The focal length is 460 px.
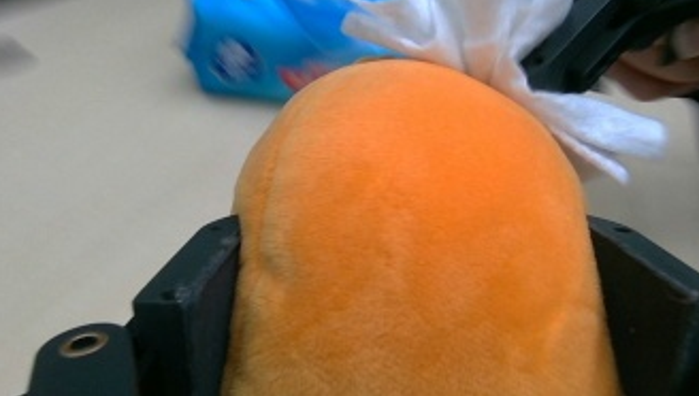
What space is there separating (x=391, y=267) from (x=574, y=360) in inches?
1.35

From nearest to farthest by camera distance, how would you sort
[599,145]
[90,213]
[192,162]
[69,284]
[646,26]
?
[599,145] → [646,26] → [69,284] → [90,213] → [192,162]

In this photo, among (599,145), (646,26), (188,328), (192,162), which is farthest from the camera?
(192,162)

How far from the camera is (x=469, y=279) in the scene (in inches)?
2.89

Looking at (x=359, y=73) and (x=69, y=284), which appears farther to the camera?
(x=69, y=284)

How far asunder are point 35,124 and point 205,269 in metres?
0.297

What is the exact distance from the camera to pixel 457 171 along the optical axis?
8.0 centimetres

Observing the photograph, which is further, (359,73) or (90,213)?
(90,213)

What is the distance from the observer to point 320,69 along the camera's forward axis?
304mm

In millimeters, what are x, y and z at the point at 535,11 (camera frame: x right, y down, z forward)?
(46, -46, 113)

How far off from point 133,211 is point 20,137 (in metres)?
0.109

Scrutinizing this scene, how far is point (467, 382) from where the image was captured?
67 millimetres

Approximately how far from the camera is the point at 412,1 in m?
0.095

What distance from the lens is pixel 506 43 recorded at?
9.9 cm

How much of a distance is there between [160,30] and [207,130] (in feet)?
0.576

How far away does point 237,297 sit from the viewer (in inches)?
3.16

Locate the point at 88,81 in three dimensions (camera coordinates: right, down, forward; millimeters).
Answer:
(-190, -85, 348)

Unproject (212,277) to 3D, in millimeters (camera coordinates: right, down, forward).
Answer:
(-21, 12, 72)

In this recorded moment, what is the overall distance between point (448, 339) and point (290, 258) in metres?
0.028

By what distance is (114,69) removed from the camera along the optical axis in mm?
364

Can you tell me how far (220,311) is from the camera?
0.075 m

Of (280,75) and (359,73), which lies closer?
(359,73)

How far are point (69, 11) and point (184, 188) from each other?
0.301 m
